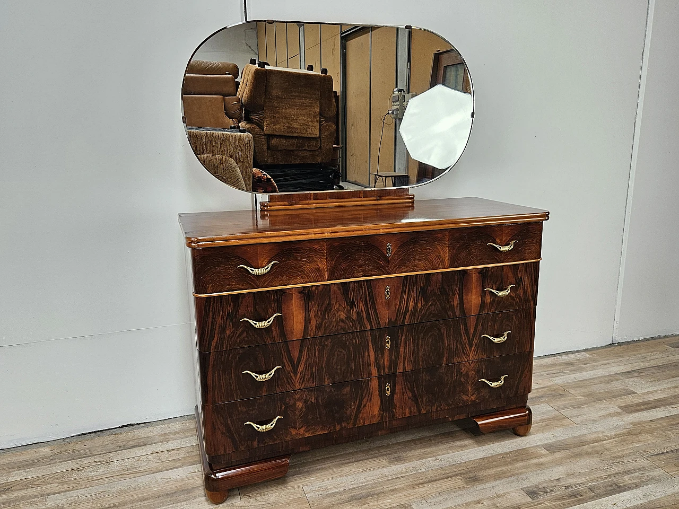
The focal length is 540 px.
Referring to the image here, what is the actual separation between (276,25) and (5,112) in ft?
3.08

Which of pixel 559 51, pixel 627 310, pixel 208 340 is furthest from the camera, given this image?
pixel 627 310

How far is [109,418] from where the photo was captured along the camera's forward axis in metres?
2.08

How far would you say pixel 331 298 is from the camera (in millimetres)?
1652

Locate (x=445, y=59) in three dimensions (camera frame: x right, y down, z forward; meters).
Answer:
(0.40, -0.74, 2.05)

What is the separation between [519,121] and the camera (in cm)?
238

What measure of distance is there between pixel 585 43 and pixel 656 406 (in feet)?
5.23

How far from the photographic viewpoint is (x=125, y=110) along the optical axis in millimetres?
1878

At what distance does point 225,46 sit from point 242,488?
1.46 m

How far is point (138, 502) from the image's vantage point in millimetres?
1677

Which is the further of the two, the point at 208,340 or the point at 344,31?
the point at 344,31

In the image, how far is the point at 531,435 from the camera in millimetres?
2033

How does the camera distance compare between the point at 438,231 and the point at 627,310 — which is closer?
the point at 438,231

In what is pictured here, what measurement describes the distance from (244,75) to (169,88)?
297 mm

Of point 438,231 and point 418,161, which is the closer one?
point 438,231

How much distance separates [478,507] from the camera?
64.6 inches

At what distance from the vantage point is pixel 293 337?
5.38 ft

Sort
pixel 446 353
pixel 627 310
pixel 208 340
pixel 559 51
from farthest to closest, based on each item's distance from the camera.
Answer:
pixel 627 310, pixel 559 51, pixel 446 353, pixel 208 340

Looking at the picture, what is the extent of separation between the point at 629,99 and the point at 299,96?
1650 millimetres

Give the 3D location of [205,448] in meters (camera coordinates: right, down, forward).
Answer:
(-0.42, 0.60, 1.66)

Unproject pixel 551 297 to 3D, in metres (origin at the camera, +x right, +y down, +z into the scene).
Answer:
(1.03, 0.21, 2.63)

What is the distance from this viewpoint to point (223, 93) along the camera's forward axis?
1.81m

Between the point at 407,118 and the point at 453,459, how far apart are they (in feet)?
4.07
